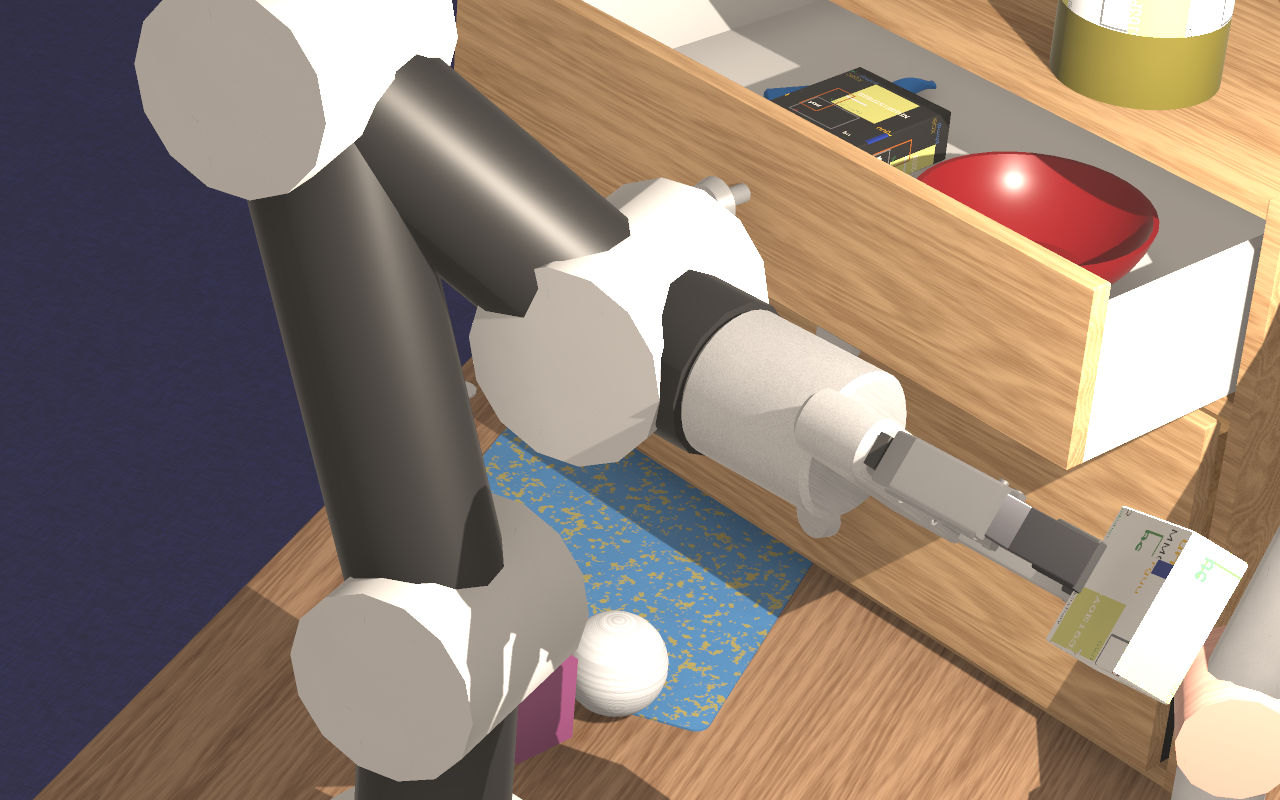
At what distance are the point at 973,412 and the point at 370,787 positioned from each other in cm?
34.4

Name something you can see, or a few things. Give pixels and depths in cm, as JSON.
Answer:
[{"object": "ball", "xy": [619, 664], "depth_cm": 188.3}]

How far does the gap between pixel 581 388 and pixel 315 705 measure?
203mm

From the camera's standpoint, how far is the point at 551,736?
6.195 feet

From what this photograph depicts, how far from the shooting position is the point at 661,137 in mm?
1858

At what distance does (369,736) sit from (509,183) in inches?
10.77

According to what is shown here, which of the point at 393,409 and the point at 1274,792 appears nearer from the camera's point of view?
the point at 393,409

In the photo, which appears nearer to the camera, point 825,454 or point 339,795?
point 825,454

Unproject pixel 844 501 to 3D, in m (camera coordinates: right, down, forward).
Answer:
(0.091, 0.045, 1.584)

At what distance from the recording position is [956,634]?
1967mm

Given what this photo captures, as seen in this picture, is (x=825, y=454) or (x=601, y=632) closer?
(x=825, y=454)

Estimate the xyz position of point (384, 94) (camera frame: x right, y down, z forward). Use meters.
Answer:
(-0.112, -0.133, 1.561)

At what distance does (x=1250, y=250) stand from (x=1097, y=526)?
192mm

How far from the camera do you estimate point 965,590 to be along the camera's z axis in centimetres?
195.1

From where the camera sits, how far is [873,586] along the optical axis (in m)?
2.008

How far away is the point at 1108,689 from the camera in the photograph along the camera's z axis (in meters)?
1.889

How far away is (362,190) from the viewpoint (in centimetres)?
157.2

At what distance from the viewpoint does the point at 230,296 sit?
3589 mm
